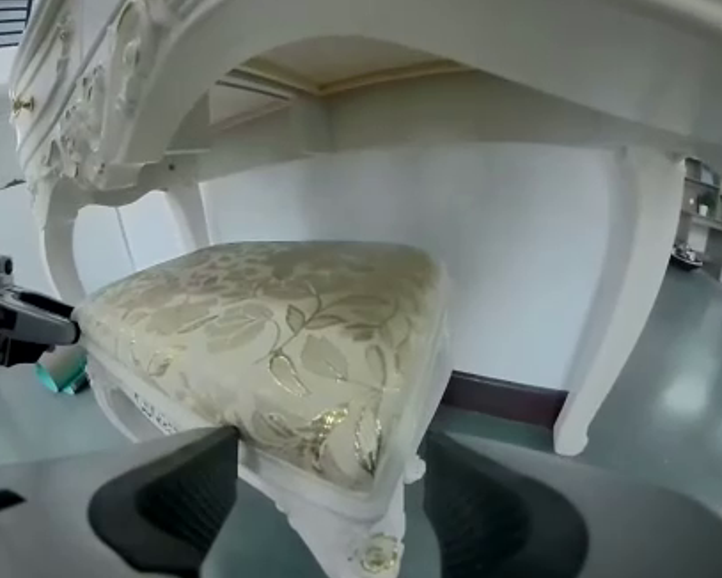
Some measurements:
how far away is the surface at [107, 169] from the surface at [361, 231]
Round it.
43 cm

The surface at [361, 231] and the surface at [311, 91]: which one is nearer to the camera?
the surface at [311, 91]

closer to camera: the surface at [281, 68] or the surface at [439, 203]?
the surface at [281, 68]

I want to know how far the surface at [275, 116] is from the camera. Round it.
44 cm

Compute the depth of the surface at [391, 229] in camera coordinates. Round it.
49 cm

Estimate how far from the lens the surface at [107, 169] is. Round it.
12 cm

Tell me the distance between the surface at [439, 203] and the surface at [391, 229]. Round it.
10 cm

